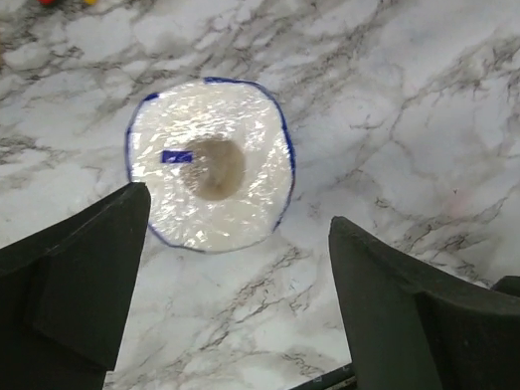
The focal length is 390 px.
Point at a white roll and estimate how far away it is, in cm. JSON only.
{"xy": [209, 146], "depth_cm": 23.3}
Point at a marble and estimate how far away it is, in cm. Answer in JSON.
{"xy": [415, 78], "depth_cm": 34.8}
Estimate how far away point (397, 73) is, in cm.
34.7
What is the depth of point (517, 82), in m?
0.350
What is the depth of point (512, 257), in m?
0.354
